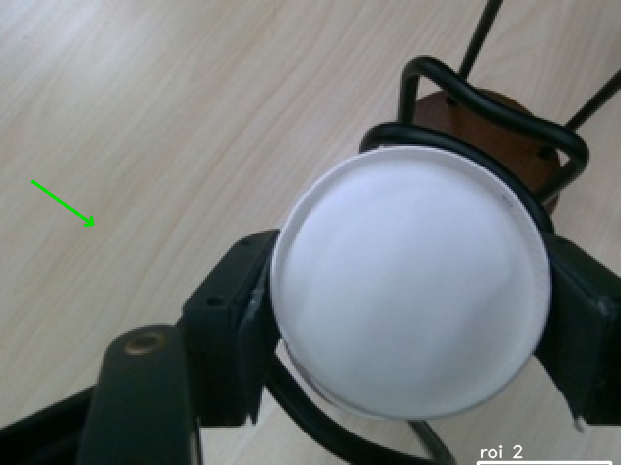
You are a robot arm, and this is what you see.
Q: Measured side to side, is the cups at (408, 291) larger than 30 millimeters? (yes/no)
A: yes
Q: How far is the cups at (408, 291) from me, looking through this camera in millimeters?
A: 80 millimeters
